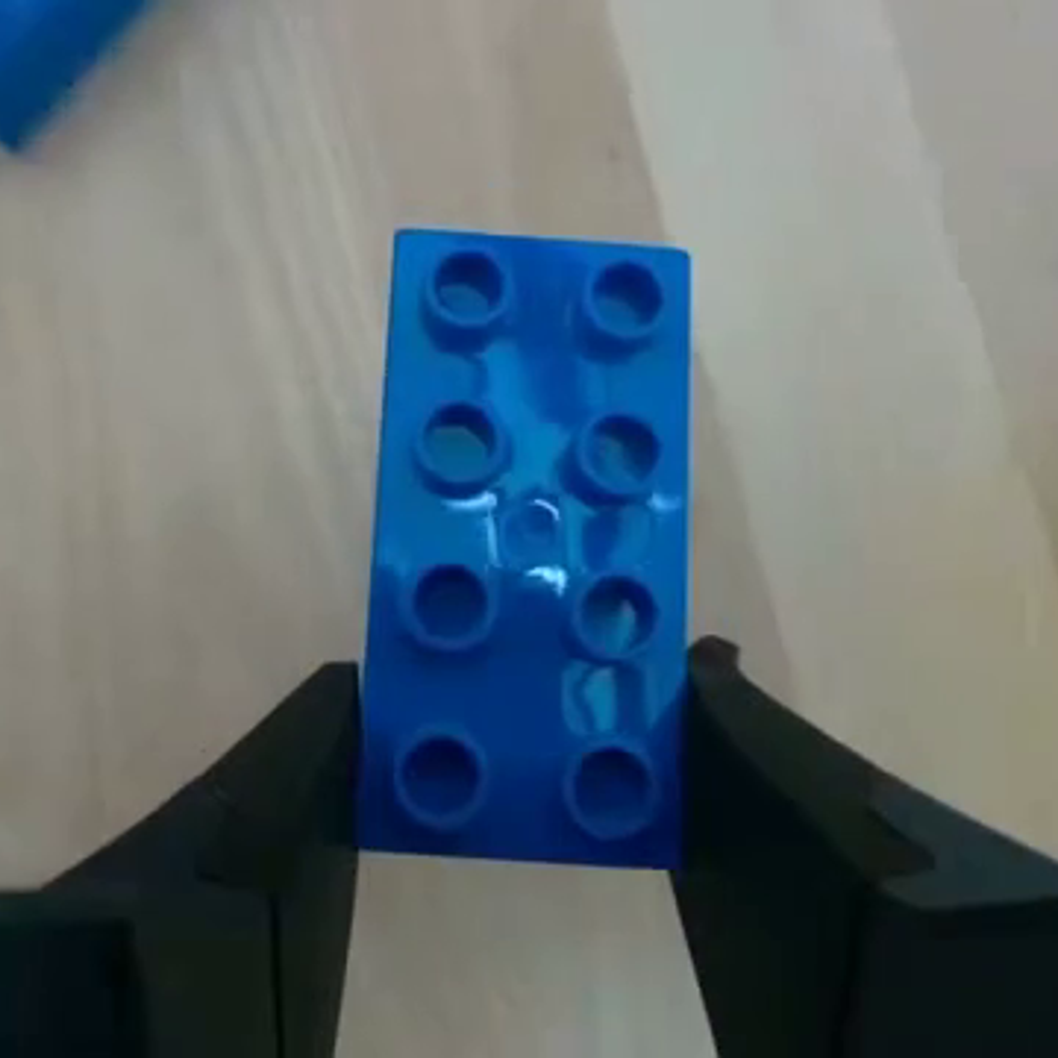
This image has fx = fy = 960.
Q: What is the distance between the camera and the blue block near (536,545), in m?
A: 0.092m from the camera.
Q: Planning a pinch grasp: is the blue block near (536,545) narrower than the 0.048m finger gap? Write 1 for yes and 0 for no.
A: 1
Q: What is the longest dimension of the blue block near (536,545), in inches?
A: 2.4in end to end.
